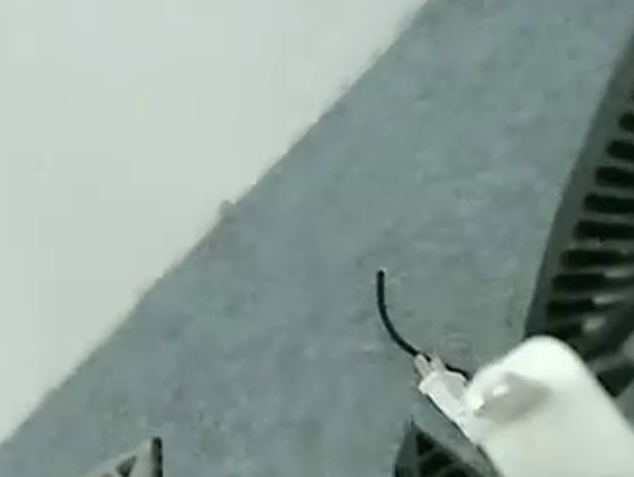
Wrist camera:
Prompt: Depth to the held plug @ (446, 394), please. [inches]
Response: 17 inches

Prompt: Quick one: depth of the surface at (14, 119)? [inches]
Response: 21 inches

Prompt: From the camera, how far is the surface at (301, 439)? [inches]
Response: 18 inches

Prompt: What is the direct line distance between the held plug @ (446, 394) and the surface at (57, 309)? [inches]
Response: 11 inches

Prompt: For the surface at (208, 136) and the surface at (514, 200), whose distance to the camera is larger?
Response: the surface at (208, 136)

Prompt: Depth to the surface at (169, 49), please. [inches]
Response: 24 inches

